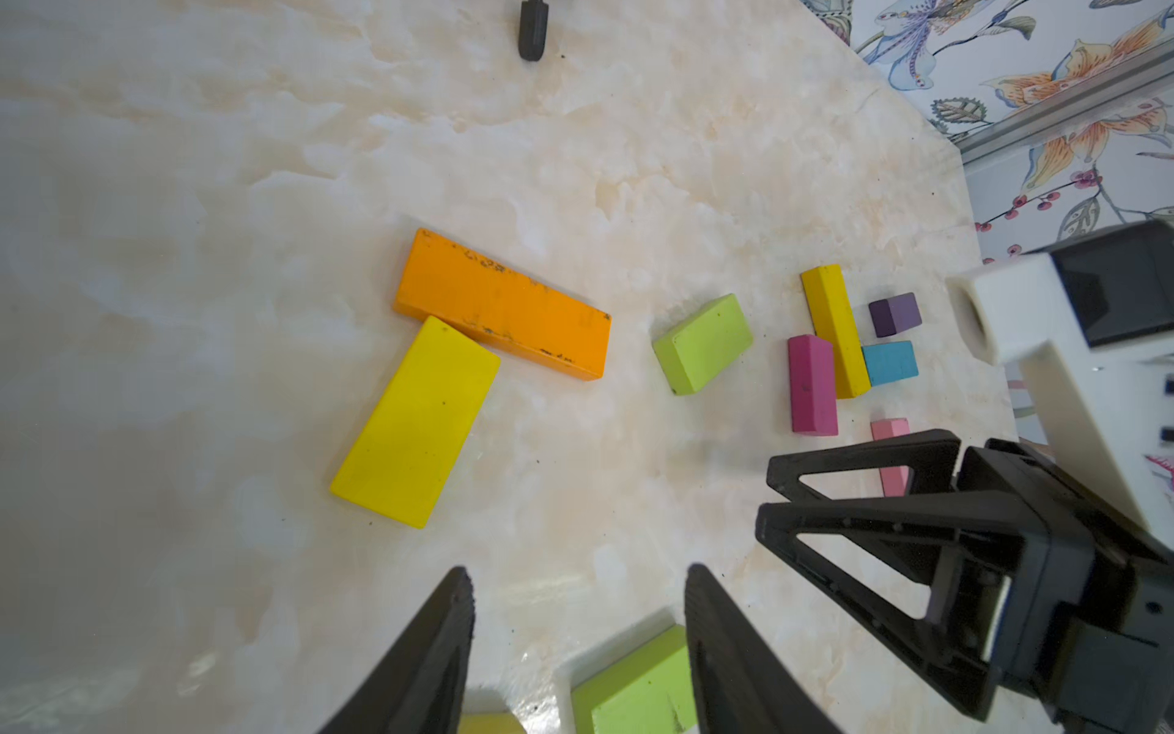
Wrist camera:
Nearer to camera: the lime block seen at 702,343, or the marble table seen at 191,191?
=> the marble table
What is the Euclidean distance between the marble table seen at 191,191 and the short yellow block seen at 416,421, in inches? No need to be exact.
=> 4 inches
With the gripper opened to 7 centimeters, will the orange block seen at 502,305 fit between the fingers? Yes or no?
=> yes
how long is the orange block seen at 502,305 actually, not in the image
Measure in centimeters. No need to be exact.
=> 8 centimeters
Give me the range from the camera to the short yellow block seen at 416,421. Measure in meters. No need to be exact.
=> 0.13 meters
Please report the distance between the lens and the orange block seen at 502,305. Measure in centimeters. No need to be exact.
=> 16 centimeters
